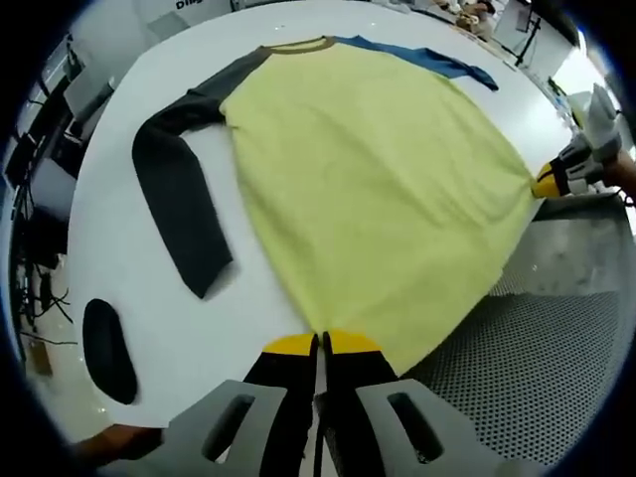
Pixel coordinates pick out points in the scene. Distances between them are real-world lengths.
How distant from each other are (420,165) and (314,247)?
12.3 cm

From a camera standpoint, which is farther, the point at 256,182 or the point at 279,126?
the point at 279,126

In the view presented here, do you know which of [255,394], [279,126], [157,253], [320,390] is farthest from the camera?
[279,126]

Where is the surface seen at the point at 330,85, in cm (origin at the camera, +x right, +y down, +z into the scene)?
(0.9, -17.7, 19.9)

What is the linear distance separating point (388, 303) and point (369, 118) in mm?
171

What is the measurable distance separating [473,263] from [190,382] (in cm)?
24.2

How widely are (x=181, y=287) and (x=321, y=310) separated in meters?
0.106

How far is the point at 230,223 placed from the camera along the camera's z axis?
14.7 centimetres

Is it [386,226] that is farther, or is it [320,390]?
[386,226]

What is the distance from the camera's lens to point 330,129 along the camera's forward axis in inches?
6.81

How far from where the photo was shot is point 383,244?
0.139m

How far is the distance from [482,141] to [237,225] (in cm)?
29.7

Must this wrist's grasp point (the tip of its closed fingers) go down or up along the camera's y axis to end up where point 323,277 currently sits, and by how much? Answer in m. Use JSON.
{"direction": "up", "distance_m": 0.026}

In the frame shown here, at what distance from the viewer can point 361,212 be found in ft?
0.488

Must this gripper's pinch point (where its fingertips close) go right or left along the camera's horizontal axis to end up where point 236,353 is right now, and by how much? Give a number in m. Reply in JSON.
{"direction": "left", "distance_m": 0.056}

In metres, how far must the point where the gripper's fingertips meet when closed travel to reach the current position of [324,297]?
0.015

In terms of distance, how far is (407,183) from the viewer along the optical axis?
0.158m

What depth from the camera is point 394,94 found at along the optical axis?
0.660ft

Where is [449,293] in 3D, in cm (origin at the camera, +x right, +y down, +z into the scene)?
(9.3, 4.0, 13.1)

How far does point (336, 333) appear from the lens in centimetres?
10.6

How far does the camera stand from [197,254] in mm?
133

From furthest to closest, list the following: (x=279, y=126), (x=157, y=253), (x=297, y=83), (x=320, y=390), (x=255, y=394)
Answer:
1. (x=297, y=83)
2. (x=279, y=126)
3. (x=157, y=253)
4. (x=320, y=390)
5. (x=255, y=394)

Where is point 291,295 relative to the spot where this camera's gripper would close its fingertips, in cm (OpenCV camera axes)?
(-1.7, -1.3, 0.9)

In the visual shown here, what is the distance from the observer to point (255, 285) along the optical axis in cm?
13.5

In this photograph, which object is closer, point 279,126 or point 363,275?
point 363,275

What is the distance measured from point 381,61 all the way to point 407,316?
0.348 metres

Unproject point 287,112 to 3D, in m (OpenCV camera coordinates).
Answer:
(-0.034, -0.125, 0.181)
